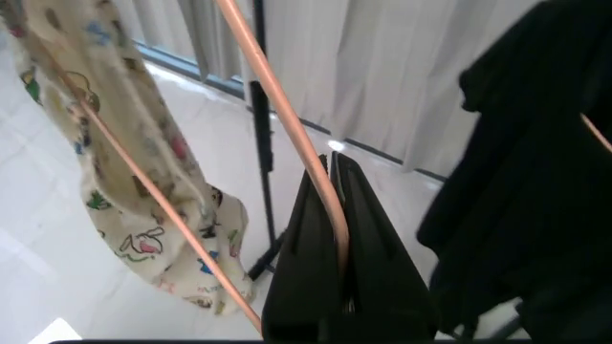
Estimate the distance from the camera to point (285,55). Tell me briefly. The camera is separated from point (285,55) by 1.59 m.
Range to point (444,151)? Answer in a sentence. As far as I can tell, point (444,151) is 1.43 m from the camera.
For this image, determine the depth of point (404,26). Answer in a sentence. As far as I can tell, point (404,26) is 1.21 m from the camera.
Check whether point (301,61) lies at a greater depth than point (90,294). yes
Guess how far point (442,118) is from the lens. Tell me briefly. The camera sees point (442,118) at a depth of 1.34 m.
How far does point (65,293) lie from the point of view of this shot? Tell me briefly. The picture puts point (65,293) at a depth of 1.08 m.
